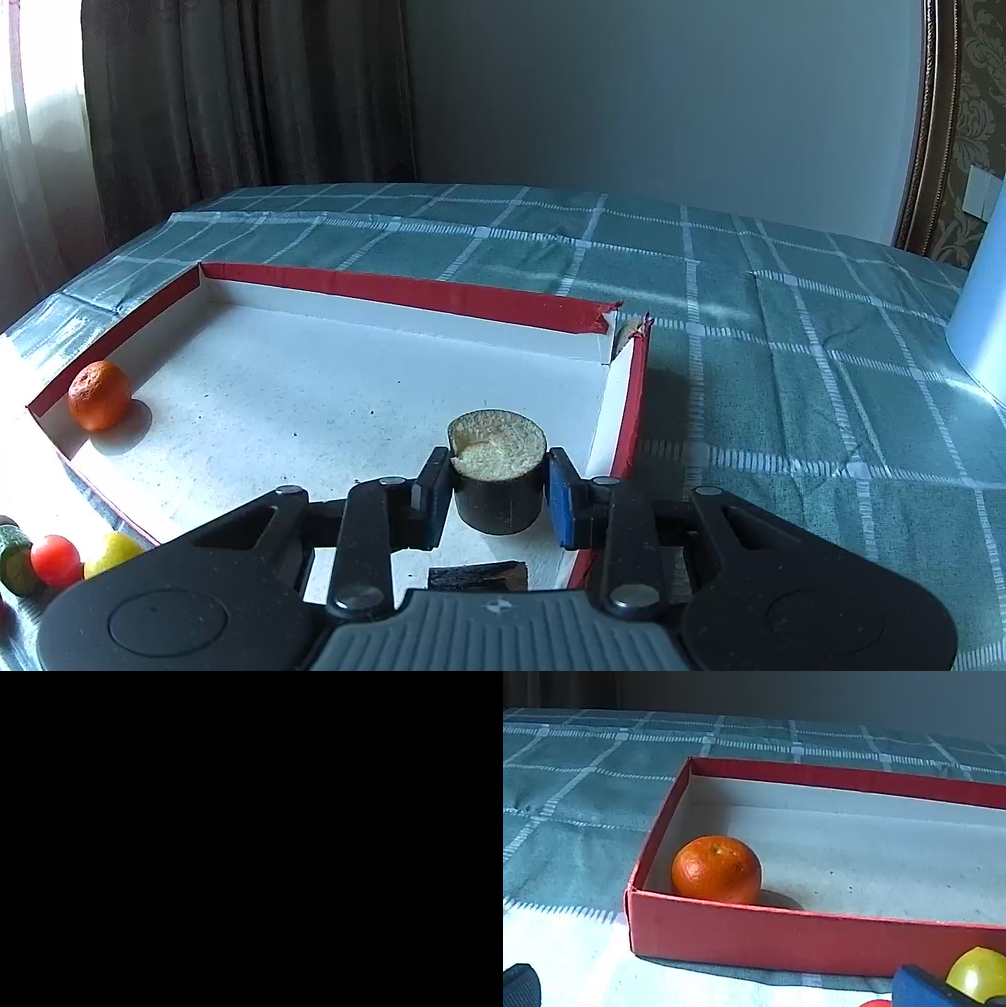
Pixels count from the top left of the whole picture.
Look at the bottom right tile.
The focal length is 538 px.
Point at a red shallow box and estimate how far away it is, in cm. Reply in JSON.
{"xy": [905, 942], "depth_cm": 21.3}
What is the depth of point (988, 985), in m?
0.183
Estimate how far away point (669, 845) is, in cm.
30.9
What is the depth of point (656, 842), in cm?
27.8
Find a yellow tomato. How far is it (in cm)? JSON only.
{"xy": [983, 974], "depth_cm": 18.6}
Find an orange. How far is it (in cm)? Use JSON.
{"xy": [717, 869], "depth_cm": 24.7}
